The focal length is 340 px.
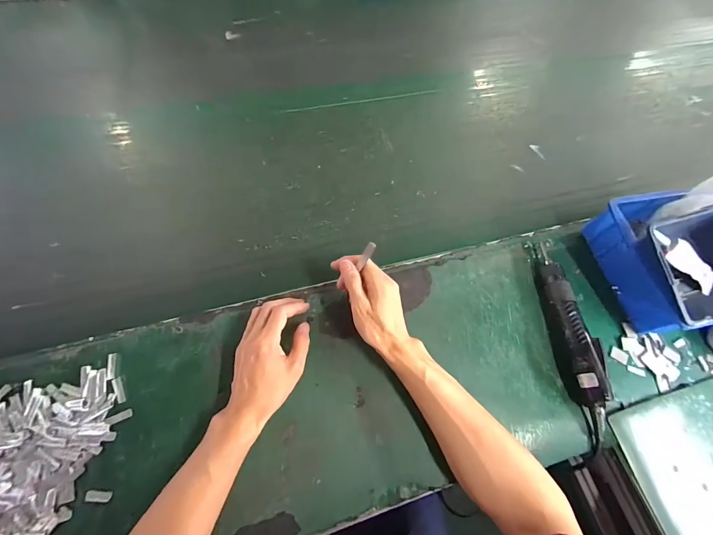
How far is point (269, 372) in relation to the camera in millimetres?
379

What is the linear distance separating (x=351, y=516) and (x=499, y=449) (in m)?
0.176

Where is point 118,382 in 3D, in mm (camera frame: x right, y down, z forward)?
(-280, 135, 417)

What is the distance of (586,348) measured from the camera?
1.452 ft

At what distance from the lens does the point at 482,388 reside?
1.480ft

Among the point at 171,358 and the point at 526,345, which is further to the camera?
the point at 526,345

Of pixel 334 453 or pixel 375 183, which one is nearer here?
pixel 334 453

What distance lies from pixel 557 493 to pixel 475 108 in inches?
27.09

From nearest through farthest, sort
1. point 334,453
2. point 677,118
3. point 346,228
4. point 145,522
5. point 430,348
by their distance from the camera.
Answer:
point 145,522 < point 334,453 < point 430,348 < point 346,228 < point 677,118

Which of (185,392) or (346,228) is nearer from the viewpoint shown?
(185,392)

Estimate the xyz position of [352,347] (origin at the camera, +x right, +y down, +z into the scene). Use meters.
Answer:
(-0.004, 0.105, 0.457)

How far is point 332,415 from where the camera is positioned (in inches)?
16.56

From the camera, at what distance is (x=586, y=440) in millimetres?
426

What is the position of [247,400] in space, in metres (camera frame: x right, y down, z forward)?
(-0.116, 0.142, 0.373)

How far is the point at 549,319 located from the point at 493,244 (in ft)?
0.457

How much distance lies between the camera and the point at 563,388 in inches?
17.74

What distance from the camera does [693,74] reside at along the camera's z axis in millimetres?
785

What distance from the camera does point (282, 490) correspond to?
385mm

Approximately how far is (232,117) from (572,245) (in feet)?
2.229

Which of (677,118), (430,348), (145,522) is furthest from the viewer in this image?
(677,118)

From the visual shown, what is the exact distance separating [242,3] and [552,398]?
39.15 inches

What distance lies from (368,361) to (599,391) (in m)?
0.290

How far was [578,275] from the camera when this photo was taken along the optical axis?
53.2 centimetres
